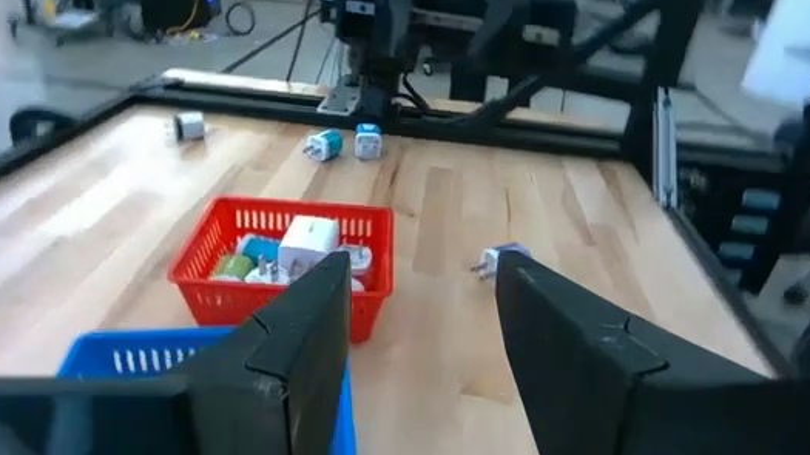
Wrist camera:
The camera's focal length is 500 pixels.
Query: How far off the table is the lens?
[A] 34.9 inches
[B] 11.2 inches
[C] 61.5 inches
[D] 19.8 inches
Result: B
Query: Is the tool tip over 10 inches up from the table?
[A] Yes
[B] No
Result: B
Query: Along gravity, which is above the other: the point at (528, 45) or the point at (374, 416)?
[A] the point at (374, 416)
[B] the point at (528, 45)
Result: B
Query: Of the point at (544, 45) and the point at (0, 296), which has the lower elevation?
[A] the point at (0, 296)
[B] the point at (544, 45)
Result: A
